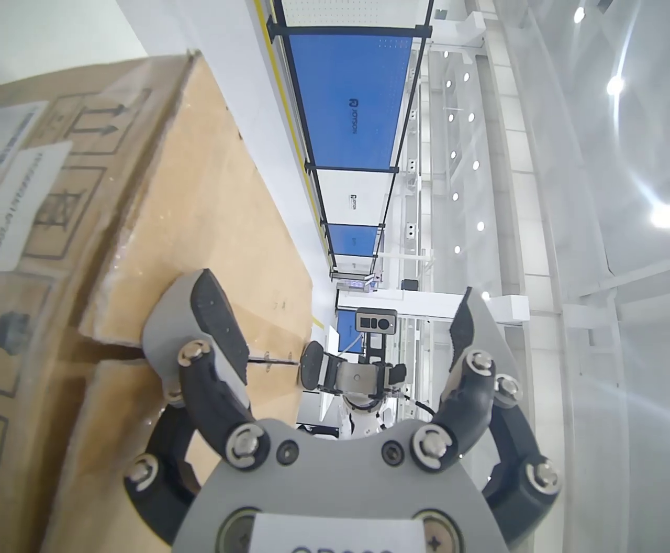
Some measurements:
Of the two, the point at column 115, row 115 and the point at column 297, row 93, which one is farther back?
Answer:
point at column 297, row 93
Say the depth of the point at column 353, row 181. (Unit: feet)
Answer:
11.0
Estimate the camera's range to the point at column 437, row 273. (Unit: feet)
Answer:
22.7
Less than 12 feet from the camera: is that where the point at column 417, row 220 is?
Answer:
no
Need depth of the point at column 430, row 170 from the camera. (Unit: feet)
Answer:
22.9
